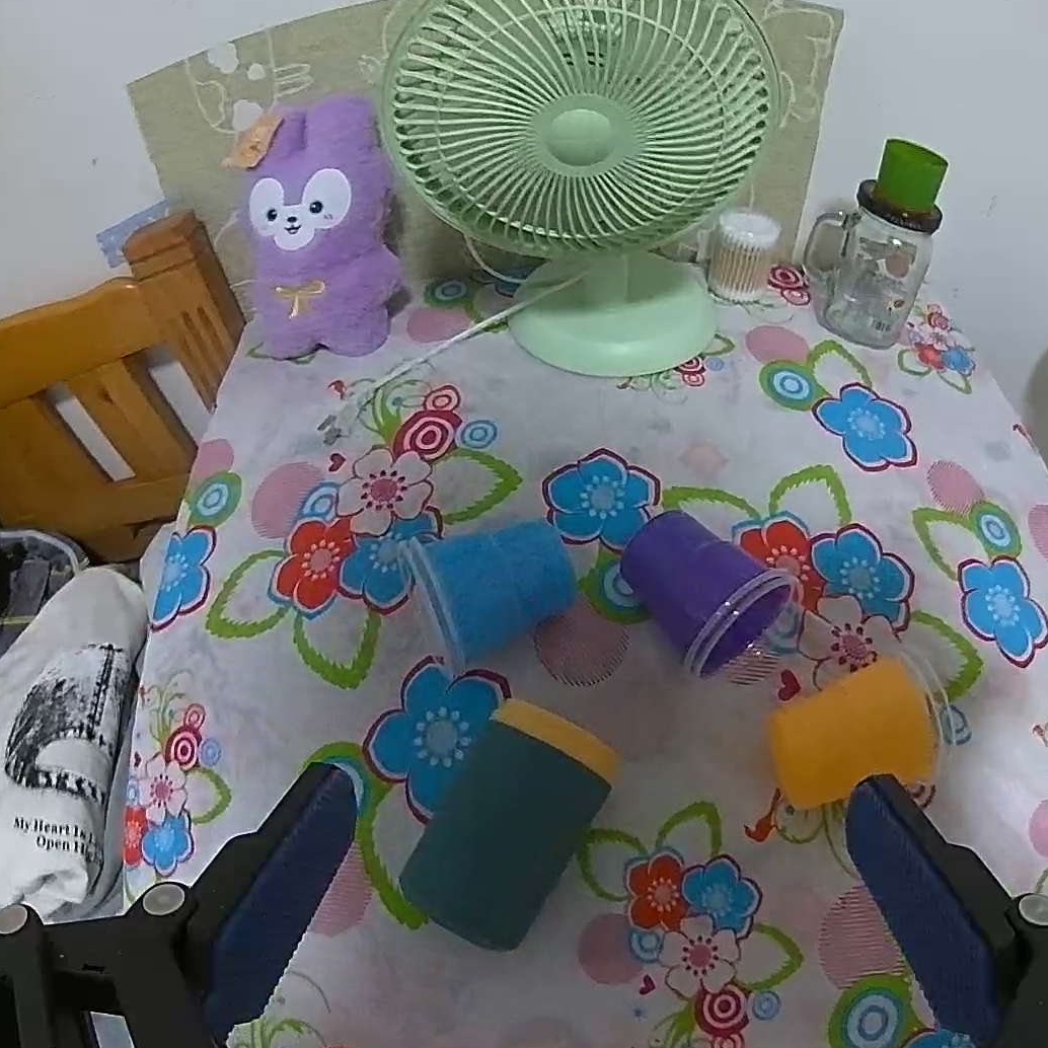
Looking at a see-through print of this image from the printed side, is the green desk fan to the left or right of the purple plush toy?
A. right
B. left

A

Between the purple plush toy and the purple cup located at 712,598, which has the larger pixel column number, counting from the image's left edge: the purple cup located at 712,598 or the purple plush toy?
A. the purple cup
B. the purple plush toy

A

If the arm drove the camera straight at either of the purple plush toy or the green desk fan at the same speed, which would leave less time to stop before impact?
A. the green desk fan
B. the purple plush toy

A

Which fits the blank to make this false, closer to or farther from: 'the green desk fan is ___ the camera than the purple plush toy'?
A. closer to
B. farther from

B

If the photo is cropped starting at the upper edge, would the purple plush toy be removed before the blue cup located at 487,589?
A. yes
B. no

A

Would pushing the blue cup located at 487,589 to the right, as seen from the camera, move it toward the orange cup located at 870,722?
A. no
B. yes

B

